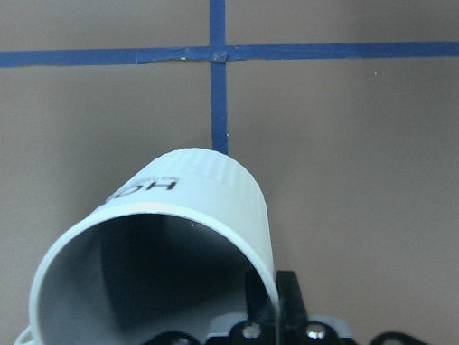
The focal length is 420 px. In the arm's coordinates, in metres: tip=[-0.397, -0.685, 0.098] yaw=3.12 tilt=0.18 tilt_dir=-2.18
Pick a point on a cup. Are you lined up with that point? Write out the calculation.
Cup: pixel (159, 259)
Going straight down, the gripper lands at: (248, 257)
Error right in the image ≈ -0.048 m
Error up in the image ≈ 0.000 m
Image right, in the arm's axes = (cos(yaw), sin(yaw)) = (cos(3.12), sin(3.12)) = (-1.000, 0.022)
Image up, in the arm's axes = (-sin(yaw), cos(yaw)) = (-0.022, -1.000)
Move = error right × image right + error up × image up = -0.048 × (-1.000, 0.022) + 0.000 × (-0.022, -1.000) = (0.048, -0.001) m
Target = tip + move = (-0.397, -0.685) + (0.048, -0.001) = (-0.349, -0.686) m
Distance to move = √(0.048² + (-0.001)²) = 0.048 m
Lined up (within 0.02 m)? 0.048 ≥ 0.02, so no
